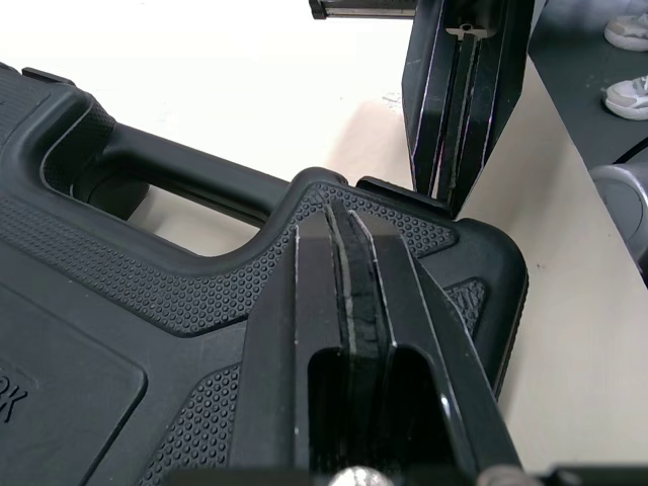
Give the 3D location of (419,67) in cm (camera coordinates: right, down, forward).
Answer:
(3.0, -5.5, 12.4)

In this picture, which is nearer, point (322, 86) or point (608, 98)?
point (322, 86)

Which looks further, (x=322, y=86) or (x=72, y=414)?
(x=322, y=86)

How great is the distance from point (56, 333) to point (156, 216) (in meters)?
0.091

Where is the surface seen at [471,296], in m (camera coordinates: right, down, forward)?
(0.036, 0.013, 0.098)

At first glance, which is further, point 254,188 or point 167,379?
point 254,188

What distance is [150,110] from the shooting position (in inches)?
9.59

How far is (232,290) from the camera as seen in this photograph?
101 mm

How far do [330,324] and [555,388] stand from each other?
0.105m

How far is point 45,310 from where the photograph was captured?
0.105 m

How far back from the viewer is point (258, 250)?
0.355 feet

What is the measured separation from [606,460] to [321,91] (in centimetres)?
20.8

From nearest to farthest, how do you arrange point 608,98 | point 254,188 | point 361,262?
point 361,262, point 254,188, point 608,98

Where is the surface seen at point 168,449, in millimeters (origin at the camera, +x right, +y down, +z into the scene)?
(-34, 44, 85)

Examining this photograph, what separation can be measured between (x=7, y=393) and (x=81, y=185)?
93mm

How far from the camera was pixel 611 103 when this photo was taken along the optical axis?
1.017 metres

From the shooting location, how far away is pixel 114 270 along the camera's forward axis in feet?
0.357

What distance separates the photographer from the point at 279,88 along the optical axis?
9.36 inches

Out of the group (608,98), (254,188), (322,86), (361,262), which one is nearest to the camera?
(361,262)

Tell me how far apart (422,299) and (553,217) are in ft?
0.424

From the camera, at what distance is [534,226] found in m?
0.162

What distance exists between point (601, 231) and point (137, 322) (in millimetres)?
172

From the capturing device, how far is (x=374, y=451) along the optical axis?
6.2 cm
